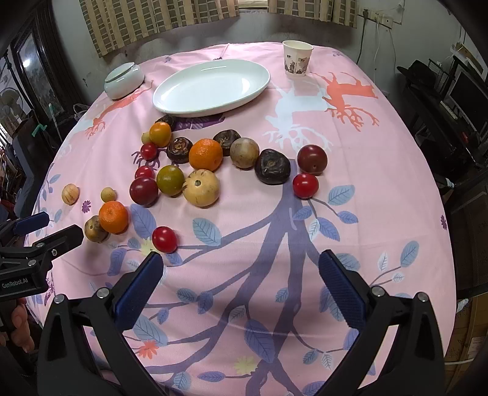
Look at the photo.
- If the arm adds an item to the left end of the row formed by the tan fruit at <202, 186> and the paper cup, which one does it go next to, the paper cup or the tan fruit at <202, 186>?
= the tan fruit
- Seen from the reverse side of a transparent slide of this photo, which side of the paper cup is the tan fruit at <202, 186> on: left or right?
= right
